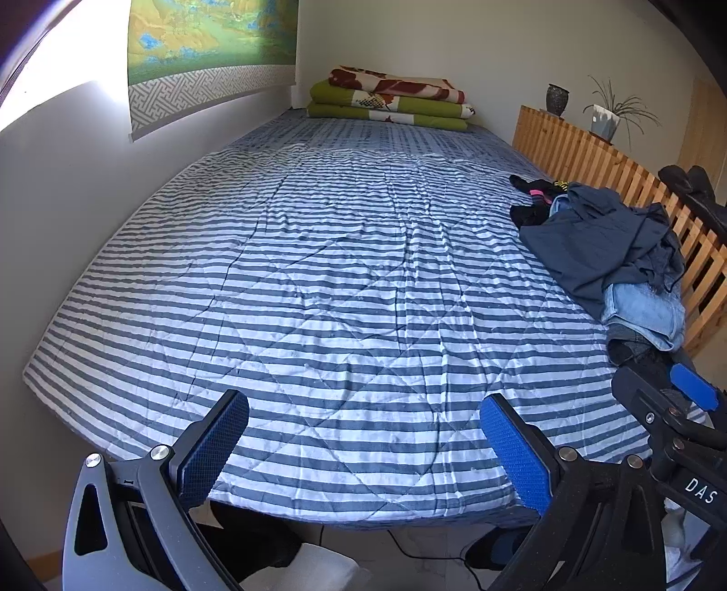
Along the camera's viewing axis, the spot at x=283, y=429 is 25.5 centimetres out.
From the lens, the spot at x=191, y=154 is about 75.2 centimetres away.
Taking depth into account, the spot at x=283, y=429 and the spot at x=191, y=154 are 99.4 centimetres apart.
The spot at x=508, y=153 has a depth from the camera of 112.1 centimetres.
